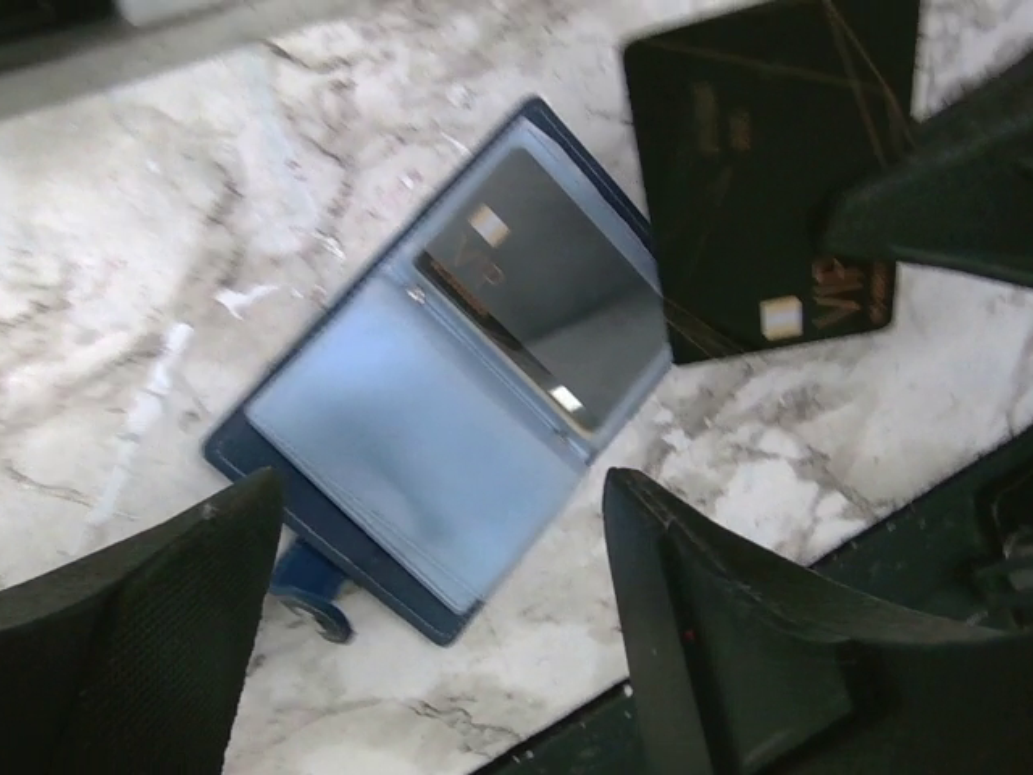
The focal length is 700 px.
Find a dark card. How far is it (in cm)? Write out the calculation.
Pixel: (544, 283)
Opposite edges: (468, 205), (636, 373)
Apparent size = √((636 - 468)² + (373 - 205)²) = 238 px
True size ≈ 8.2 cm
Depth = focal length × true size / apparent size = 700 × 8.2 / 238 = 24.1 cm
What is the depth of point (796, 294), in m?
0.163
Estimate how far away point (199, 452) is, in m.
0.209
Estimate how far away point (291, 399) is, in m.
0.207
